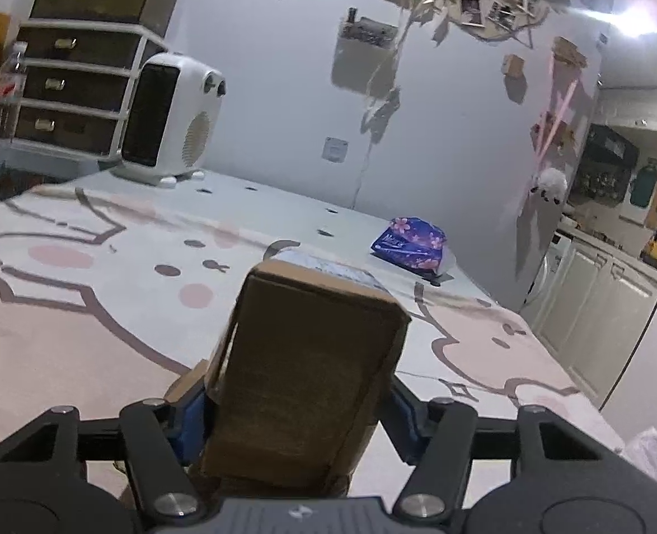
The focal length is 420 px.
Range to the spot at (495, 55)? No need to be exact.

942 millimetres

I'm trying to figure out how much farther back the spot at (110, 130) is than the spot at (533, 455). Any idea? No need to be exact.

667 millimetres

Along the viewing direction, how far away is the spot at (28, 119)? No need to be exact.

697 millimetres

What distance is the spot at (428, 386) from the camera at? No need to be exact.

320 millimetres

